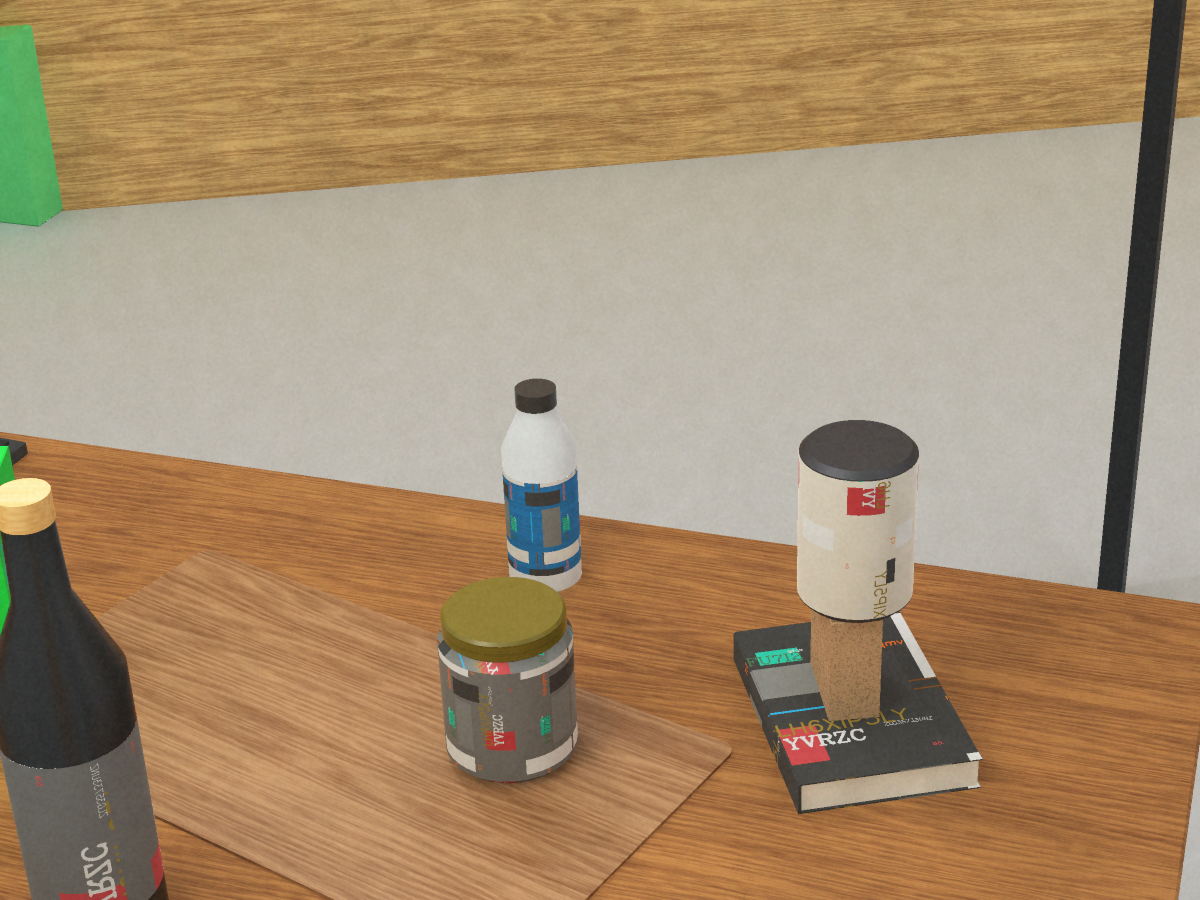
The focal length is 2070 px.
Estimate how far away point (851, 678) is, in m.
1.329
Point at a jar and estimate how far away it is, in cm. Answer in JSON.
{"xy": [507, 679], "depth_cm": 128.7}
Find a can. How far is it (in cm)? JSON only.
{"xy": [856, 520], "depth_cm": 126.6}
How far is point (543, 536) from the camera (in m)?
1.510
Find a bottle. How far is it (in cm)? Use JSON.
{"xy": [68, 725], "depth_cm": 111.0}
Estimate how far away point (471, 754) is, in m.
1.324
